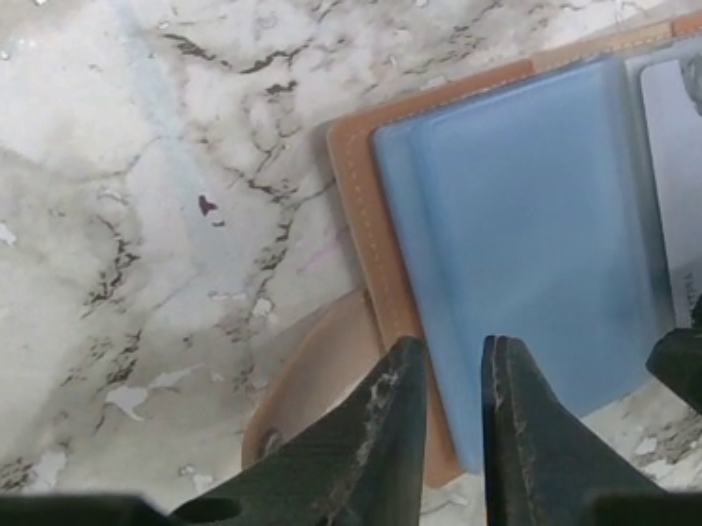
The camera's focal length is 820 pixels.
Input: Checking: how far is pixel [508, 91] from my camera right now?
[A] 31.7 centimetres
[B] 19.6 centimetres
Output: B
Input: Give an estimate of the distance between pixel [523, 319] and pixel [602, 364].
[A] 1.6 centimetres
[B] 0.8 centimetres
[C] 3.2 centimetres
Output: C
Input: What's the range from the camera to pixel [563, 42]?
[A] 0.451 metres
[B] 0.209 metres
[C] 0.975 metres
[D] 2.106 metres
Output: B
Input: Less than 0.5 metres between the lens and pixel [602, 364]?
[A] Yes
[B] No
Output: A
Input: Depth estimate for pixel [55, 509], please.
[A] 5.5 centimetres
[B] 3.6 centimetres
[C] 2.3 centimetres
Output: B
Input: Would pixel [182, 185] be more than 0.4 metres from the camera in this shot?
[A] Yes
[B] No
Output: B
